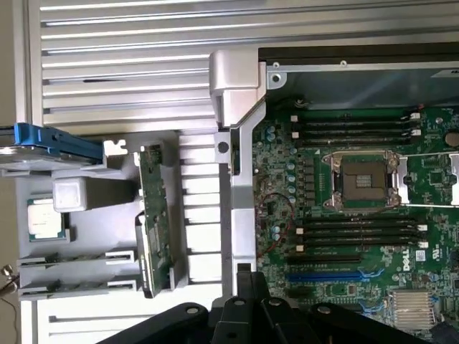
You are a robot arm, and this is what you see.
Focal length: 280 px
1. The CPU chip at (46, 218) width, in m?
Close to 0.046m.
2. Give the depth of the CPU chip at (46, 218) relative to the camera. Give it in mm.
The CPU chip at (46, 218) sits about 354mm away.
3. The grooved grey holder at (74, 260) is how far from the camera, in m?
It's roughly 0.357m from the lens.
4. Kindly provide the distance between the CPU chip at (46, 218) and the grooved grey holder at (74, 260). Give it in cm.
Around 6.4cm.
